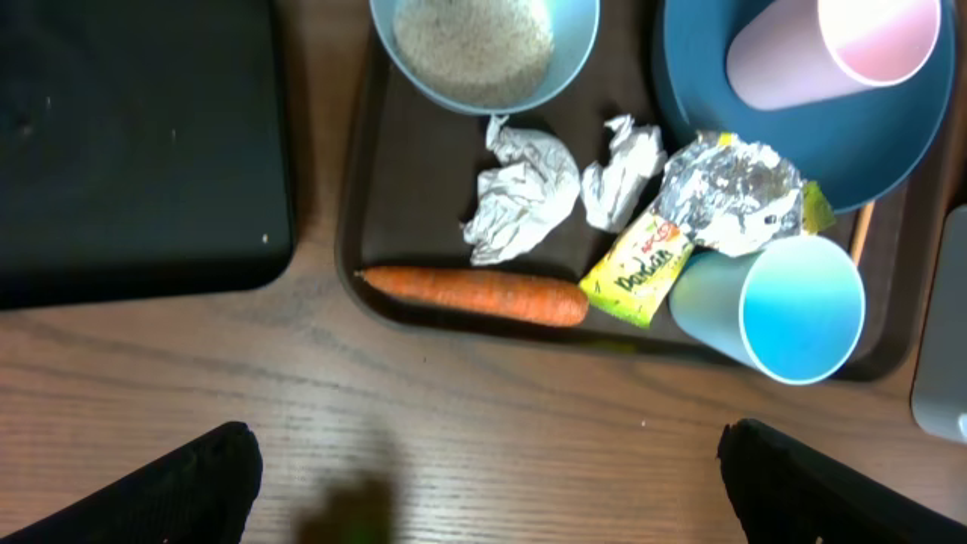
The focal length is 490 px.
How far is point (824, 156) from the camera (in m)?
0.327
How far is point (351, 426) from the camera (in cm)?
29.2
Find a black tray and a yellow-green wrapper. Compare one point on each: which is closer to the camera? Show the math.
Black tray: at (136, 144), depth: about 26.0 cm
Yellow-green wrapper: at (650, 265), depth: about 29.4 cm
Depths: 26.0 < 29.4
Closer: black tray
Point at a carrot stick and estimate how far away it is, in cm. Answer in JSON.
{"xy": [476, 295], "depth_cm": 27.9}
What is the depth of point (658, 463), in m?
0.335
